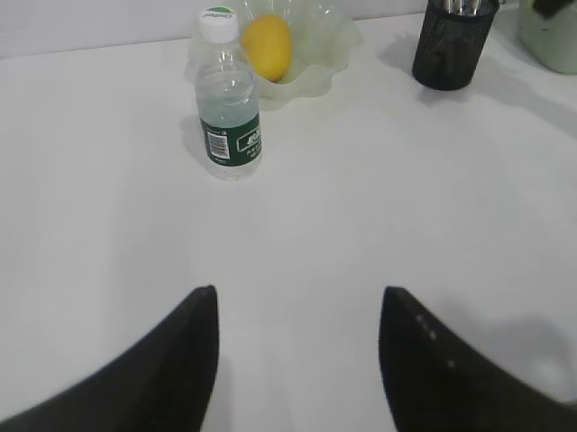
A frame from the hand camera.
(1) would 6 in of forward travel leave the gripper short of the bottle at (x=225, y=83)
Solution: Yes
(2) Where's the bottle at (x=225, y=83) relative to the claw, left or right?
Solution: To bring the tool in line with the bottle at (x=225, y=83), nudge it left.
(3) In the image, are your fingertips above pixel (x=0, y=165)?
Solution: No.
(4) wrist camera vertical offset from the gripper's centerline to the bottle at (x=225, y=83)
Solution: To bring the jaws onto the bottle at (x=225, y=83) vertically in the wrist view, the gripper should travel 1.2 in up.
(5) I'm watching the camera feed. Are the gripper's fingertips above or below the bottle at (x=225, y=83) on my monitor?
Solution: In the photo, the gripper's fingertips are below the bottle at (x=225, y=83).
